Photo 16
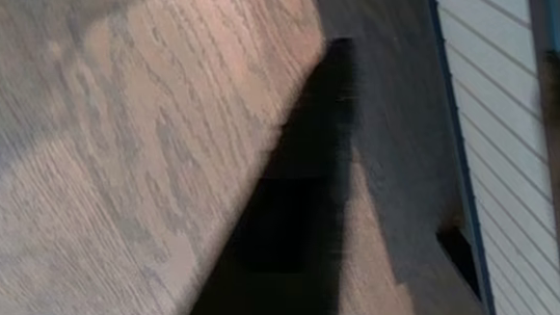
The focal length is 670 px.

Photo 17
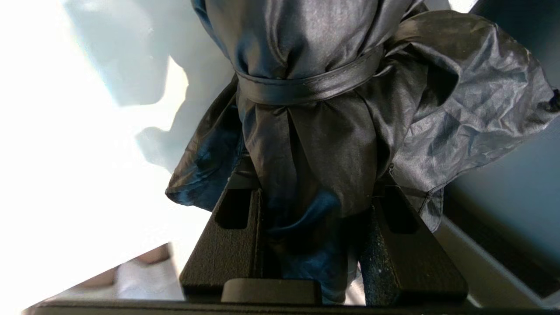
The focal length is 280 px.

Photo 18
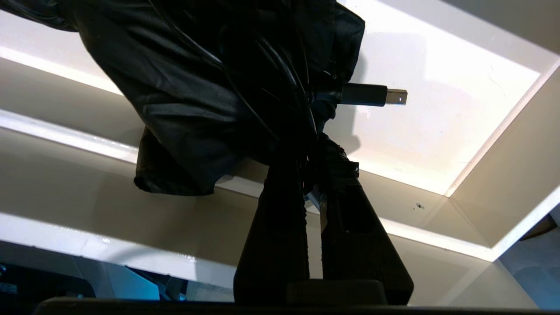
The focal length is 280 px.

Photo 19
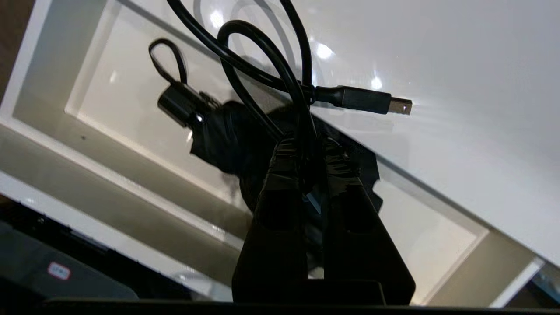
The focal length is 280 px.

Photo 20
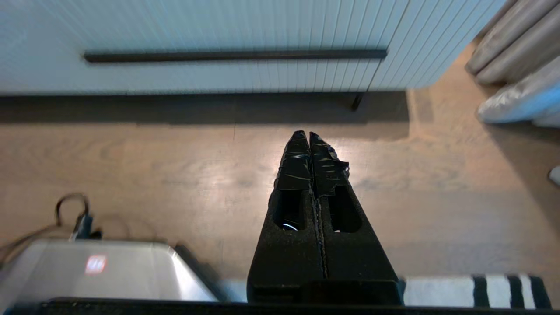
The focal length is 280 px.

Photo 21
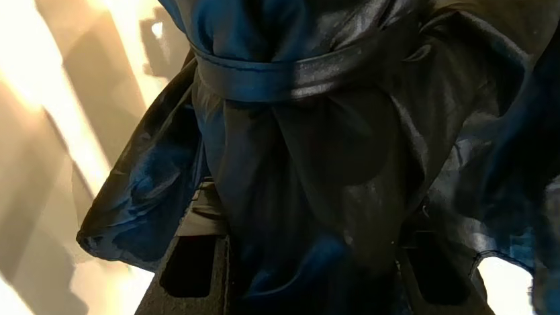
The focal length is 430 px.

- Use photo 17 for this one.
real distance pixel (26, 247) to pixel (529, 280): 598mm
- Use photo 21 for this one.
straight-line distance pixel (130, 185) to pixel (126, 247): 25mm
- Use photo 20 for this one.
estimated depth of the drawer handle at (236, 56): 543mm
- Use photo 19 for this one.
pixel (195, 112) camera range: 293mm
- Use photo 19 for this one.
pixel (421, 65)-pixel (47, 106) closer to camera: pixel (421, 65)
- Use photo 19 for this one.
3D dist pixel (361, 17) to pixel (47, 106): 332mm
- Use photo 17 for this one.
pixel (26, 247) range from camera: 296mm
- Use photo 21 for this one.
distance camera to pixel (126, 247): 141mm
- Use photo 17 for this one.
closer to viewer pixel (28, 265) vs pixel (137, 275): pixel (28, 265)
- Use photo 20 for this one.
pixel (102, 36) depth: 507mm
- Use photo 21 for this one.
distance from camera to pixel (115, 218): 135mm
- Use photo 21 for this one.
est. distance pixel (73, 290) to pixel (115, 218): 40mm
